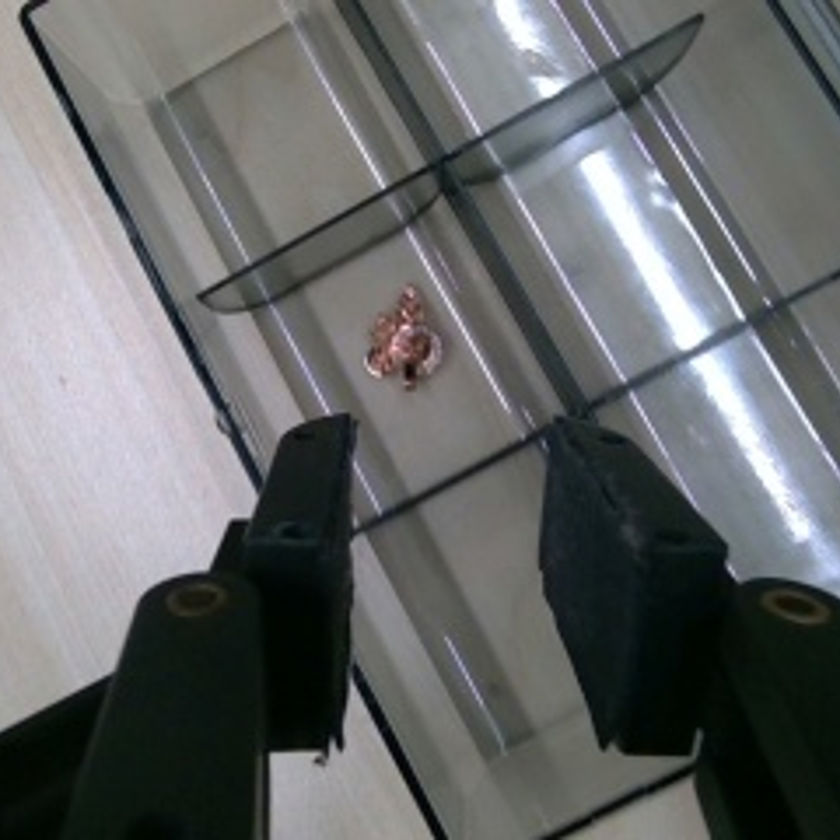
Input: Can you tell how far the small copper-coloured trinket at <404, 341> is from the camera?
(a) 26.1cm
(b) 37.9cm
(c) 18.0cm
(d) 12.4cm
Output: c
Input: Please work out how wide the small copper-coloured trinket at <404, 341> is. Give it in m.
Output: 0.018m.
